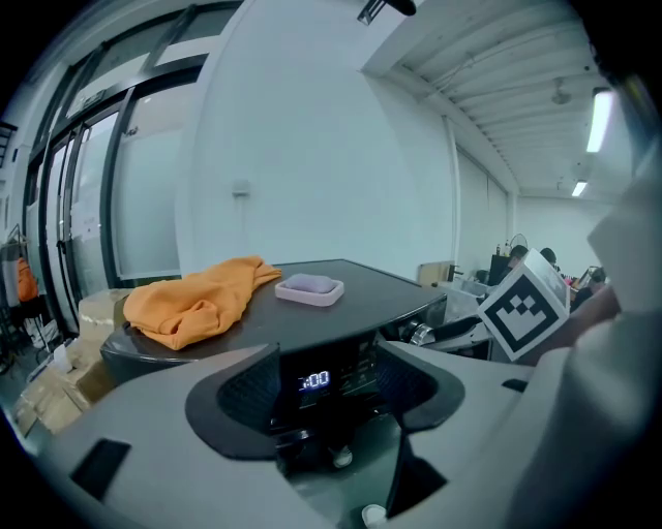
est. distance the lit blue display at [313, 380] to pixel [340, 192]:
97.8 cm.
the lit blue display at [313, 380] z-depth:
16.0 cm.
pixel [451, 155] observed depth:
123.8 cm.
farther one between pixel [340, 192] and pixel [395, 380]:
Pixel [340, 192].
